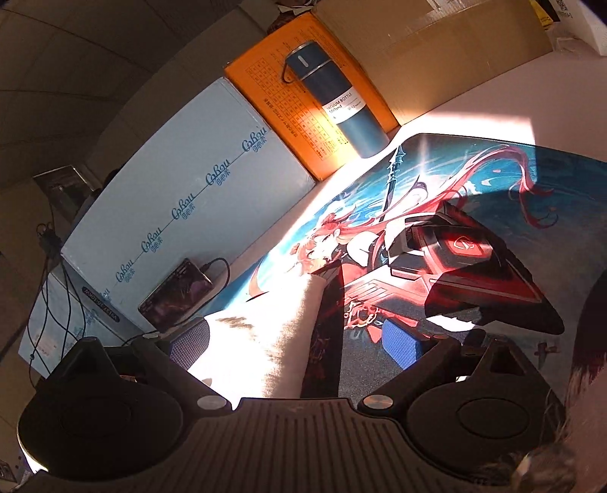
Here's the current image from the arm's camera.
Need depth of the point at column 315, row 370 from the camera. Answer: around 19.7 centimetres
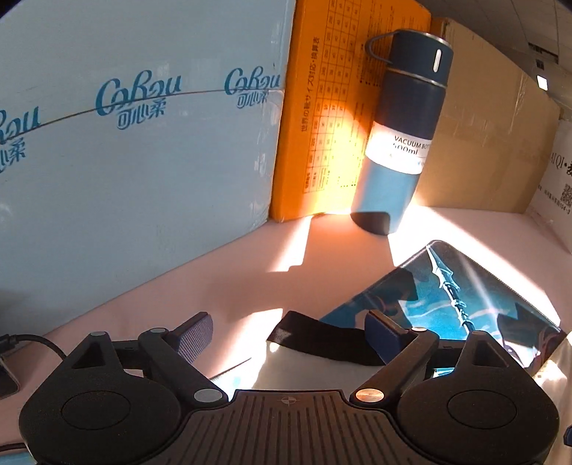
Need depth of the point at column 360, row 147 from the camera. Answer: around 28.9 centimetres
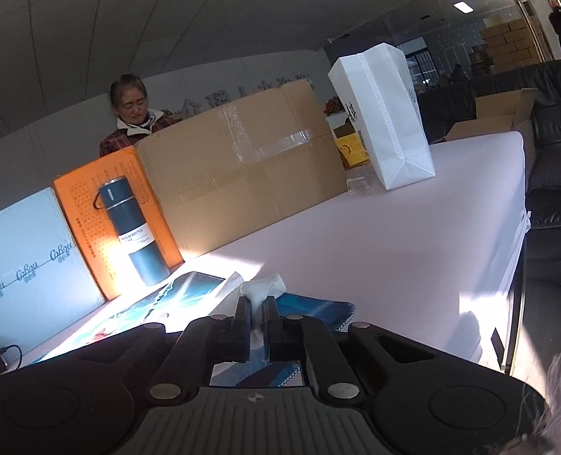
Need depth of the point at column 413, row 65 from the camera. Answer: around 499.7 centimetres
